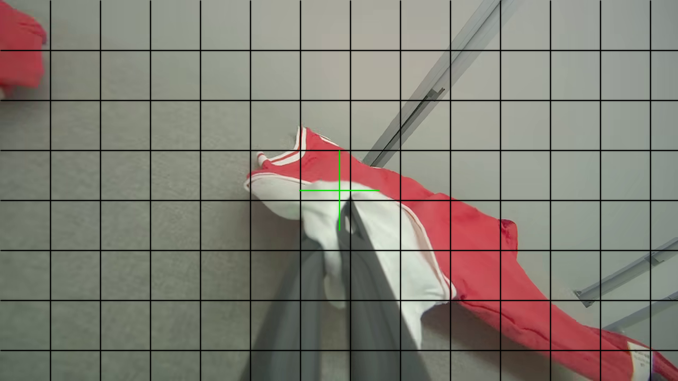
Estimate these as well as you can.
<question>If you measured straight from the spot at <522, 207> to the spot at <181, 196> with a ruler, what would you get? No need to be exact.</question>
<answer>36 in</answer>
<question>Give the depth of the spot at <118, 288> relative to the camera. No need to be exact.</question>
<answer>5 in</answer>
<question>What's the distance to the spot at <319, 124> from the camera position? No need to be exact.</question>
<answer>25 in</answer>
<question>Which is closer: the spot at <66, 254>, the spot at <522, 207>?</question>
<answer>The spot at <66, 254></answer>
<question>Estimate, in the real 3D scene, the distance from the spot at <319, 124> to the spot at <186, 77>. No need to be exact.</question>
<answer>14 in</answer>
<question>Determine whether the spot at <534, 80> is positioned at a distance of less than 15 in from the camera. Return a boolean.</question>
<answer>False</answer>
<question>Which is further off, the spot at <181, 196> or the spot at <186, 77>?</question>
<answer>The spot at <186, 77></answer>
